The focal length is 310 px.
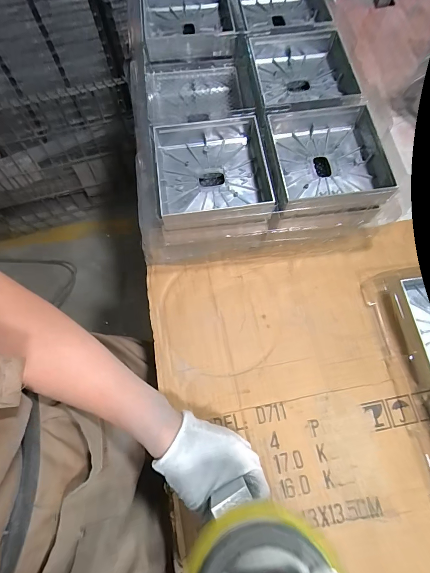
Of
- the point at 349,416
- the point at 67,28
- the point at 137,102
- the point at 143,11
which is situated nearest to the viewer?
the point at 349,416

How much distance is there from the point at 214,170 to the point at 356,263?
0.25 meters

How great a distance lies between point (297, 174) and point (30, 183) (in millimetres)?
1061

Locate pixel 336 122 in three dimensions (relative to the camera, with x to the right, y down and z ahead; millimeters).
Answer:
(173, -234, 447)

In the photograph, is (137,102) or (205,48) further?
(205,48)

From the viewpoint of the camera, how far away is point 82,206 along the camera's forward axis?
1251 mm

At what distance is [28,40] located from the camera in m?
0.89

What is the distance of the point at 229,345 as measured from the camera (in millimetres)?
423

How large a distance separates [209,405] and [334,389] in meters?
0.16

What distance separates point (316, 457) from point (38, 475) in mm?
298

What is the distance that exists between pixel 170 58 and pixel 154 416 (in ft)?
1.74

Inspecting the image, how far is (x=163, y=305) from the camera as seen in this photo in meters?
0.44

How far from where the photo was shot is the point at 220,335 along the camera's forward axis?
427mm

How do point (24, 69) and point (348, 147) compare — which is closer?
point (348, 147)

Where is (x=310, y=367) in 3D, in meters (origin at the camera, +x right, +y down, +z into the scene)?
(0.126, 0.107, 0.413)

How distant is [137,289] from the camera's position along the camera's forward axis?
4.118 ft

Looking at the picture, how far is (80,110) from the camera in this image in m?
1.07

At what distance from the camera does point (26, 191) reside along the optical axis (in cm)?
112.4

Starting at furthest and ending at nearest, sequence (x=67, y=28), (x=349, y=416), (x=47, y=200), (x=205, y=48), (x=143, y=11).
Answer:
(x=47, y=200), (x=67, y=28), (x=143, y=11), (x=205, y=48), (x=349, y=416)

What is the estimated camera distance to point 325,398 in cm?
39.7

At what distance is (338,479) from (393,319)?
0.22m

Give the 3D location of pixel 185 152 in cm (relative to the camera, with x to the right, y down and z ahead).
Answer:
(-4.0, -18.6, 43.5)

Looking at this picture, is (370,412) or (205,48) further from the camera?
(205,48)
